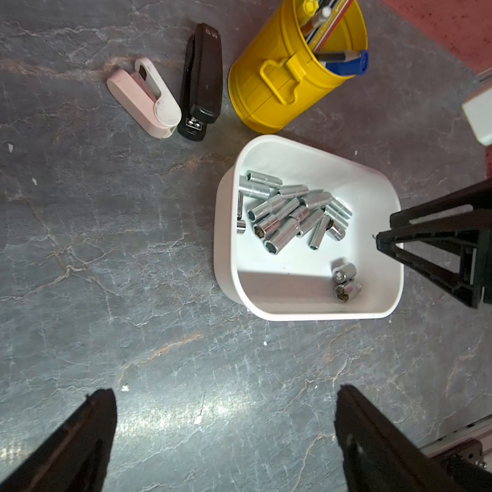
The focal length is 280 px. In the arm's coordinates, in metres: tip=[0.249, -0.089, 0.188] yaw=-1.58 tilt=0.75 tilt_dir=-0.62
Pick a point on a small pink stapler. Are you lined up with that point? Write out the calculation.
Small pink stapler: pixel (141, 91)
Spot straight below the gripper: (132, 326)
Offset right in the picture: about -0.004 m
Offset up in the picture: about 0.201 m
Picture right, in the arm's axes = (cos(yaw), sin(yaw)) = (cos(-1.58), sin(-1.58)) = (-0.009, -1.000)
Picture up, in the arm's axes = (-sin(yaw), cos(yaw)) = (1.000, -0.009)
Move = offset right * picture right + offset up * picture up = -0.004 * (-0.009, -1.000) + 0.201 * (1.000, -0.009) = (0.201, 0.002) m
Goal = tip + move = (0.249, -0.089) + (0.201, 0.002) = (0.450, -0.087) m
Distance to move = sqrt(0.201^2 + 0.002^2) = 0.201 m
Lined up (within 0.02 m)? 0.201 >= 0.02, so no
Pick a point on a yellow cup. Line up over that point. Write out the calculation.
Yellow cup: pixel (278, 79)
Spot straight below the gripper: (132, 326)
Offset right in the picture: about 0.114 m
Offset up in the picture: about 0.218 m
Picture right, in the arm's axes = (cos(yaw), sin(yaw)) = (cos(-1.58), sin(-1.58)) = (-0.009, -1.000)
Picture up, in the arm's axes = (-sin(yaw), cos(yaw)) = (1.000, -0.009)
Move = offset right * picture right + offset up * picture up = 0.114 * (-0.009, -1.000) + 0.218 * (1.000, -0.009) = (0.217, -0.116) m
Goal = tip + move = (0.249, -0.089) + (0.217, -0.116) = (0.466, -0.205) m
Distance to move = sqrt(0.217^2 + (-0.116)^2) = 0.246 m
Lined up to begin with (within 0.02 m)? 0.246 >= 0.02, so no
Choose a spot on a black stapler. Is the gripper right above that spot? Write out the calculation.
Black stapler: pixel (201, 80)
Spot straight below the gripper: (132, 326)
Offset right in the picture: about 0.047 m
Offset up in the picture: about 0.213 m
Picture right, in the arm's axes = (cos(yaw), sin(yaw)) = (cos(-1.58), sin(-1.58)) = (-0.009, -1.000)
Picture up, in the arm's axes = (-sin(yaw), cos(yaw)) = (1.000, -0.009)
Move = offset right * picture right + offset up * picture up = 0.047 * (-0.009, -1.000) + 0.213 * (1.000, -0.009) = (0.213, -0.049) m
Goal = tip + move = (0.249, -0.089) + (0.213, -0.049) = (0.462, -0.138) m
Distance to move = sqrt(0.213^2 + (-0.049)^2) = 0.219 m
Lined up (within 0.02 m)? 0.219 >= 0.02, so no
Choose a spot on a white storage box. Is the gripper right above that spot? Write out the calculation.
White storage box: pixel (283, 285)
Spot straight below the gripper: (132, 326)
Offset right in the picture: about 0.173 m
Offset up in the picture: about 0.033 m
Picture right, in the arm's axes = (cos(yaw), sin(yaw)) = (cos(-1.58), sin(-1.58)) = (-0.009, -1.000)
Picture up, in the arm's axes = (-sin(yaw), cos(yaw)) = (1.000, -0.009)
Move = offset right * picture right + offset up * picture up = 0.173 * (-0.009, -1.000) + 0.033 * (1.000, -0.009) = (0.031, -0.173) m
Goal = tip + move = (0.249, -0.089) + (0.031, -0.173) = (0.280, -0.262) m
Distance to move = sqrt(0.031^2 + (-0.173)^2) = 0.176 m
Lined up (within 0.02 m)? 0.176 >= 0.02, so no
